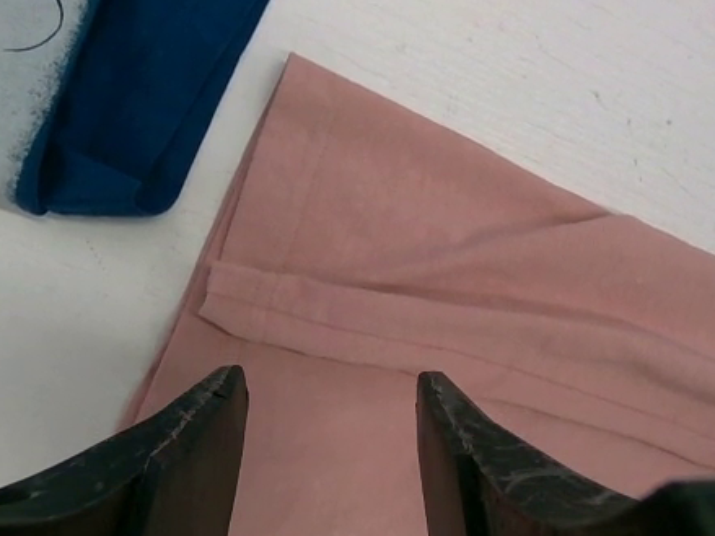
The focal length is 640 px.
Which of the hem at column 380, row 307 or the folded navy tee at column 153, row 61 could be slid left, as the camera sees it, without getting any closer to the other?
the folded navy tee
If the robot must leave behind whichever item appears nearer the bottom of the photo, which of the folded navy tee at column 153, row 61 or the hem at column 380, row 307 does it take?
the folded navy tee
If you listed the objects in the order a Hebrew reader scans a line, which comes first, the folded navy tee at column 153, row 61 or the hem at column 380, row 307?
the hem
